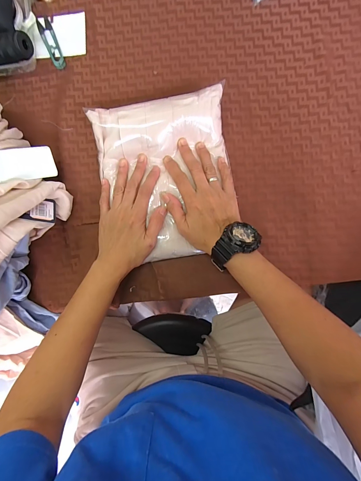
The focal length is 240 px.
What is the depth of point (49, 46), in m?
0.430
